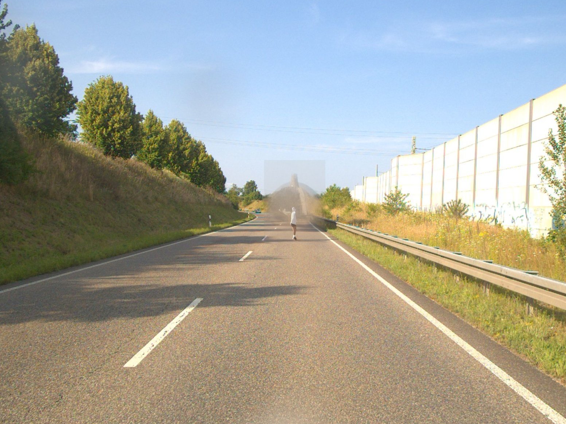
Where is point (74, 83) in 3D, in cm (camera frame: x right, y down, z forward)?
(-1259, -744, 3616)

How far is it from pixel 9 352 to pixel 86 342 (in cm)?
80

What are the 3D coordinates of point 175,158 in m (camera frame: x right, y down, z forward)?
(-14.58, -6.90, 80.47)

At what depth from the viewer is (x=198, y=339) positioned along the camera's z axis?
694 cm

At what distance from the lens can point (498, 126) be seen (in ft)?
111

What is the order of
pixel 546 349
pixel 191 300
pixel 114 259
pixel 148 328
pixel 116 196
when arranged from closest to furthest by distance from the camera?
1. pixel 546 349
2. pixel 148 328
3. pixel 191 300
4. pixel 114 259
5. pixel 116 196

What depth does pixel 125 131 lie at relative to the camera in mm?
49988

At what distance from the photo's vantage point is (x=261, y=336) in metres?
7.17

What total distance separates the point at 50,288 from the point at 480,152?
31.9 metres

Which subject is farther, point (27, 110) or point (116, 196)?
point (116, 196)

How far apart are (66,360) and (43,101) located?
106 ft

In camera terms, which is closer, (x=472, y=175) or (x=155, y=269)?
(x=155, y=269)

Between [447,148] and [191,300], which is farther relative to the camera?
[447,148]

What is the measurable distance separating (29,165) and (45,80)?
39.6 ft

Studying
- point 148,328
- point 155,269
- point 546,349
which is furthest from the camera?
point 155,269

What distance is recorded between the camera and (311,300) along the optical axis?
9887 mm

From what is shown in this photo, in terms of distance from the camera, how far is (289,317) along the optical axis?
8.35 m

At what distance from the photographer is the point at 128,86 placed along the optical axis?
169ft

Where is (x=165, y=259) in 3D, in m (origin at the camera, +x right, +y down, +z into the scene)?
(-3.44, 1.35, 17.49)

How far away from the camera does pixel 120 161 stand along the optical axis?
181ft

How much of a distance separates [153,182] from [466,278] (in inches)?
1877

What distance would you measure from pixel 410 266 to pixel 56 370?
35.9 ft

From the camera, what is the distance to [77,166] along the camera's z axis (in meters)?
36.7
